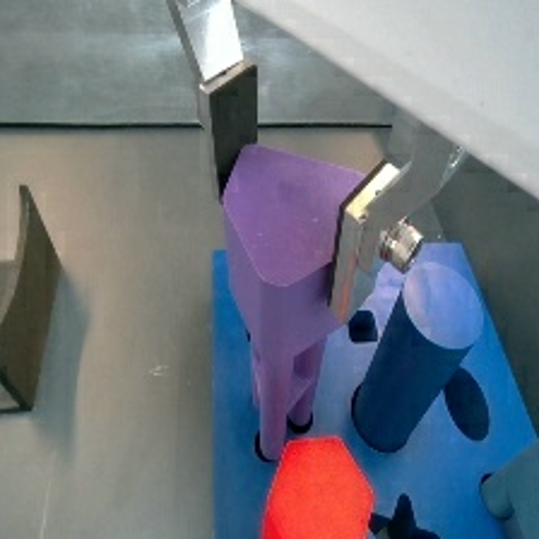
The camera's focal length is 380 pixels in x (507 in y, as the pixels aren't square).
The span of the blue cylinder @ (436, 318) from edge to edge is 3.7cm.
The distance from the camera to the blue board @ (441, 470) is 25.1cm.
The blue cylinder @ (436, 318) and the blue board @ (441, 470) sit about 11.0cm from each other.
